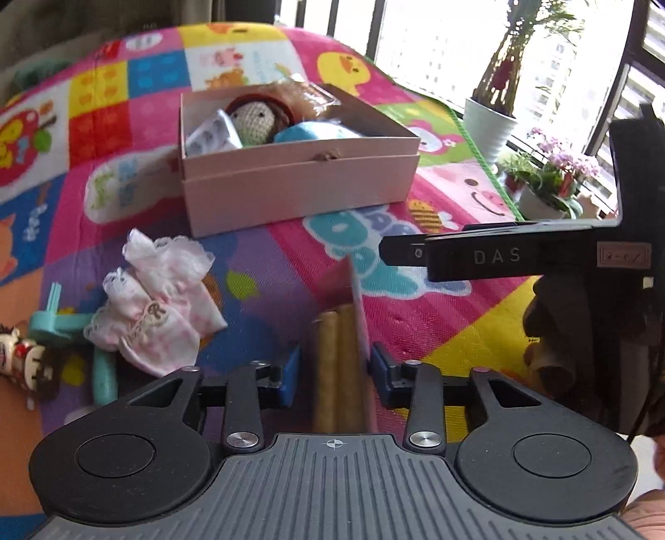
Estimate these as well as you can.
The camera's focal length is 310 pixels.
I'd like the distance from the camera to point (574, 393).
135 mm

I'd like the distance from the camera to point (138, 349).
130 mm

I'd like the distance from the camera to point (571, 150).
1073 mm

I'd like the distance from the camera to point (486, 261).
119 mm

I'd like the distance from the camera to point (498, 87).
1198 mm

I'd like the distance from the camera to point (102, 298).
171 mm

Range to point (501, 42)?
1094 mm

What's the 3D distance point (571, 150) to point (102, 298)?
1683 mm

